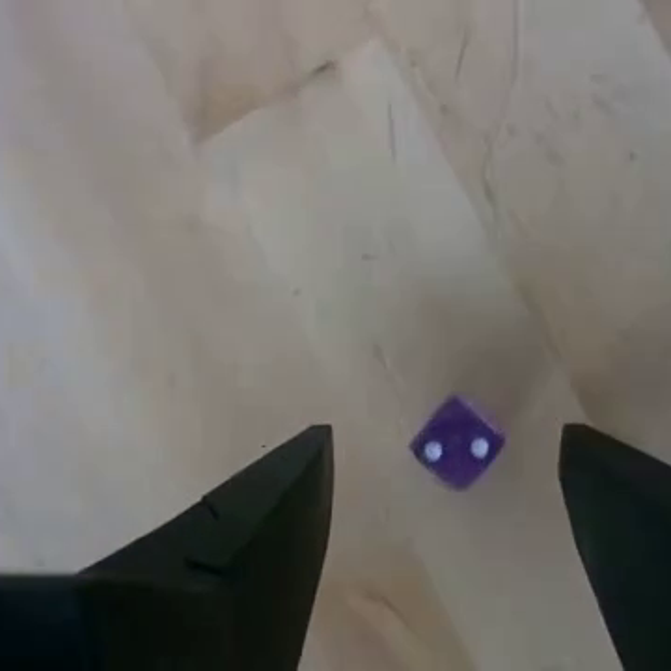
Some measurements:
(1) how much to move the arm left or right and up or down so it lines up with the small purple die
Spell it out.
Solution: one millimetre to the right, four millimetres up
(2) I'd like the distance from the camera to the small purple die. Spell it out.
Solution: one hundred four millimetres
